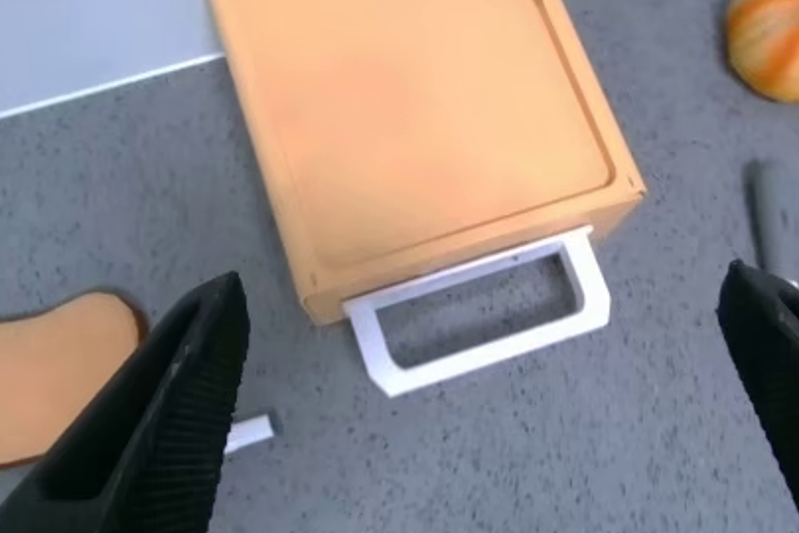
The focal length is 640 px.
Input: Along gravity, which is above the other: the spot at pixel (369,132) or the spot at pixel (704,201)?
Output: the spot at pixel (369,132)
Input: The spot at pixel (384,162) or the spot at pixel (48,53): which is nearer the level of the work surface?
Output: the spot at pixel (48,53)
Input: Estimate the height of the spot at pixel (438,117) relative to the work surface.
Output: approx. 7.3 cm
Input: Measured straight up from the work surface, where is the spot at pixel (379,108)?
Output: approx. 7.3 cm
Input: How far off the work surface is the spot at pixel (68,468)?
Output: approx. 31.1 cm
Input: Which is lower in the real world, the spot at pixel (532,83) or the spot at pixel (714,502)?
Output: the spot at pixel (714,502)
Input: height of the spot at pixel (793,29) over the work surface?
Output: approx. 4.6 cm
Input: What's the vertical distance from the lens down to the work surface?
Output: approx. 39.3 cm
